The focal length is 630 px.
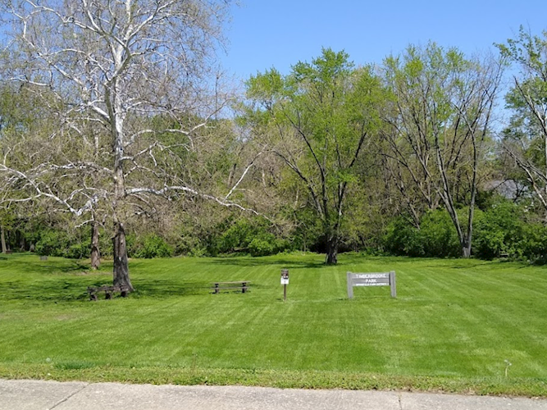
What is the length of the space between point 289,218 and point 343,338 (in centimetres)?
2323

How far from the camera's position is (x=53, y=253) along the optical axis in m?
46.5

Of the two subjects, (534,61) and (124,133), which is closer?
(124,133)

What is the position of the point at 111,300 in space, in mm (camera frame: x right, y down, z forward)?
(-4765, 2820, 18846)

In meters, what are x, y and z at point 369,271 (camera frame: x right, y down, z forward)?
(4.31, 2.96, 28.37)

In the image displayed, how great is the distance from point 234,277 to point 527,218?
17025 millimetres

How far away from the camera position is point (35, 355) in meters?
9.51

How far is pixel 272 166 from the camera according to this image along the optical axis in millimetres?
30198

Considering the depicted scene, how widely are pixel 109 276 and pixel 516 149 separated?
28364 millimetres

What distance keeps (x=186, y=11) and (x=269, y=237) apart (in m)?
28.8

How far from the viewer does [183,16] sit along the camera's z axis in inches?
695

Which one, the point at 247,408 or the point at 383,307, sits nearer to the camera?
the point at 247,408

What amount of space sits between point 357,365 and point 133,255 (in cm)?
3841

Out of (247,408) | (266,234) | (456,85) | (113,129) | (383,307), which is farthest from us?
(266,234)

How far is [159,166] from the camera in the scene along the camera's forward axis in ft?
63.6

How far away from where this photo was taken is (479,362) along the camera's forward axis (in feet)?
28.3

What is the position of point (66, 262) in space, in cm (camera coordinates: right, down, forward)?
(-1265, 353, 3902)

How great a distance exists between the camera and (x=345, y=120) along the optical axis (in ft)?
110

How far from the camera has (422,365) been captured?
8.52m

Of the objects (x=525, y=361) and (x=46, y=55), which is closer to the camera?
(x=525, y=361)

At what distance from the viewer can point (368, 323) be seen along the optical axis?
1245 cm

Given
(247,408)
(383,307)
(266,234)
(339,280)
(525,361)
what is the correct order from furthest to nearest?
(266,234) > (339,280) > (383,307) > (525,361) > (247,408)

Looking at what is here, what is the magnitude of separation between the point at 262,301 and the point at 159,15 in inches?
333
